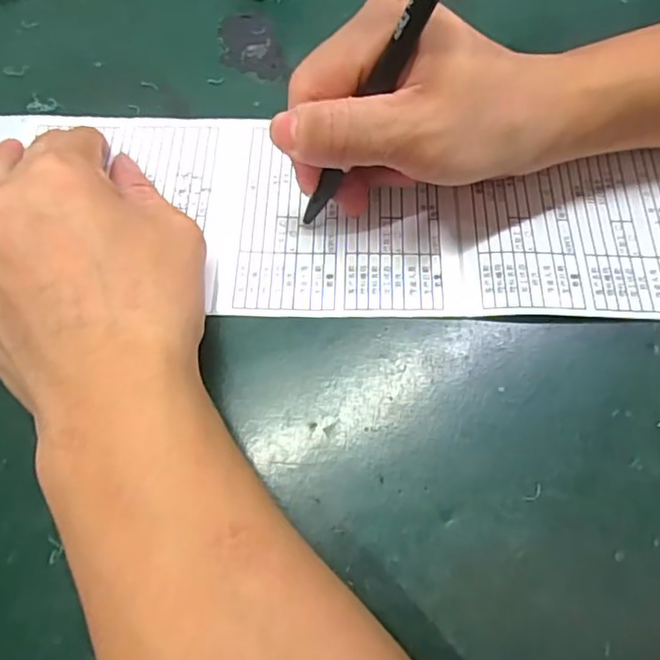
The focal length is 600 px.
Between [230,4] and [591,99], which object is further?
[230,4]

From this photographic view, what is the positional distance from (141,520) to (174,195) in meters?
0.150

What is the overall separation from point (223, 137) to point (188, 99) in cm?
3.1

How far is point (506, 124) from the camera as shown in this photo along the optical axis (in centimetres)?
20.9

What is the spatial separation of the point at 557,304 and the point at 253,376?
124 mm

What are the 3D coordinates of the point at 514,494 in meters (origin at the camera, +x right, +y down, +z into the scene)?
(0.066, 0.058, 0.213)

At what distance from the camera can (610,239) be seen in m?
0.249

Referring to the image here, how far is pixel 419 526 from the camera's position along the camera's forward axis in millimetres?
210

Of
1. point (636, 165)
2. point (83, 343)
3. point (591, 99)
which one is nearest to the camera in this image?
point (83, 343)

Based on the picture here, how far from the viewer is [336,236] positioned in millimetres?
255

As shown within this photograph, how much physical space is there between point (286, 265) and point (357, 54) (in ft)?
0.294

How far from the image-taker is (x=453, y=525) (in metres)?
0.210

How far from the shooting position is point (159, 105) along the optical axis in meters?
0.286

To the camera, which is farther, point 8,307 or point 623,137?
point 623,137

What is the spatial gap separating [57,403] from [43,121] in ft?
0.534

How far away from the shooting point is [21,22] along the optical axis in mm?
310

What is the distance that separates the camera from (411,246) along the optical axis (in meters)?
0.253

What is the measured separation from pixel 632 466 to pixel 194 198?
0.683 feet

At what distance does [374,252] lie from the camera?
252mm

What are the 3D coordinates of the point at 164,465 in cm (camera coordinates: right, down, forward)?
(-4.7, 3.8, 17.7)

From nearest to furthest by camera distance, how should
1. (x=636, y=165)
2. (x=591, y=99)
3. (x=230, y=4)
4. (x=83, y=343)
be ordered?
(x=83, y=343) → (x=591, y=99) → (x=636, y=165) → (x=230, y=4)

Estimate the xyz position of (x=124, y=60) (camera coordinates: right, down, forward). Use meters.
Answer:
(-0.104, -0.137, 0.297)

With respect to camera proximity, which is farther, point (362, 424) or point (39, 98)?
point (39, 98)
